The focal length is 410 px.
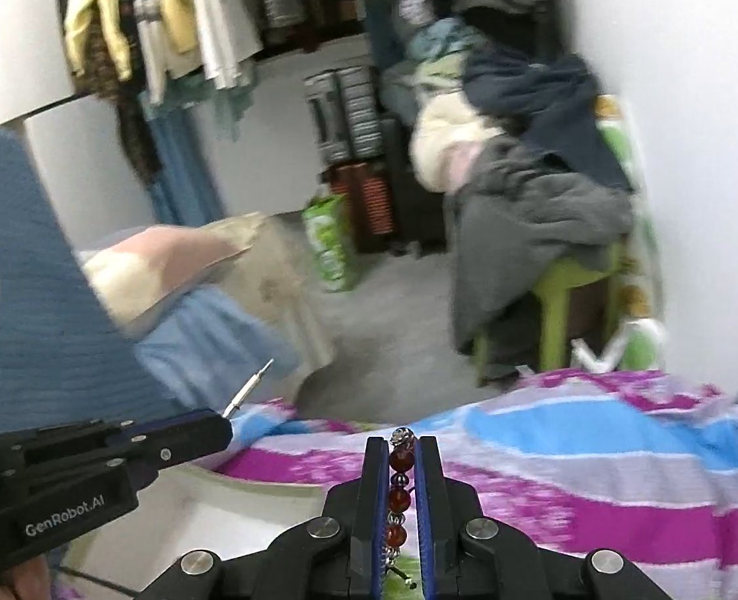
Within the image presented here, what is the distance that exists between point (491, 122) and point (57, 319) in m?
1.05

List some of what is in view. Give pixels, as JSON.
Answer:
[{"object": "hanging clothes rail", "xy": [187, 2]}]

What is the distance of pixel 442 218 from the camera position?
1.57 m

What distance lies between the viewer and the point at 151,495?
0.38m

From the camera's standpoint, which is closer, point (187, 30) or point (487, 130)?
point (487, 130)

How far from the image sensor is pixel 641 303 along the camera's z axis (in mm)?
714

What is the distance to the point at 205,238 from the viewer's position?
640 mm

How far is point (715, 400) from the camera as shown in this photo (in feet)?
1.01

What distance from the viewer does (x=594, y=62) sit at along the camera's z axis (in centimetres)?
92.4

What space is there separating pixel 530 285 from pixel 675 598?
561mm

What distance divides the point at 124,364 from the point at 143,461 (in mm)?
390

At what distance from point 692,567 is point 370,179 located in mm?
1629

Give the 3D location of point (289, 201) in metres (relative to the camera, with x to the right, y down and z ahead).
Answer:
(-0.492, -0.616, 2.442)

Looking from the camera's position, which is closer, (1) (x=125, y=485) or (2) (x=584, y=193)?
(1) (x=125, y=485)

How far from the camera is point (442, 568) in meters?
0.07

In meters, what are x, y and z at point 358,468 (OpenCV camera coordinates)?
(-0.013, 0.174, 0.395)

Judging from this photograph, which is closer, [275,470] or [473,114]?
[275,470]

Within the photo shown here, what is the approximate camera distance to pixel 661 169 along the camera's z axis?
2.128 ft
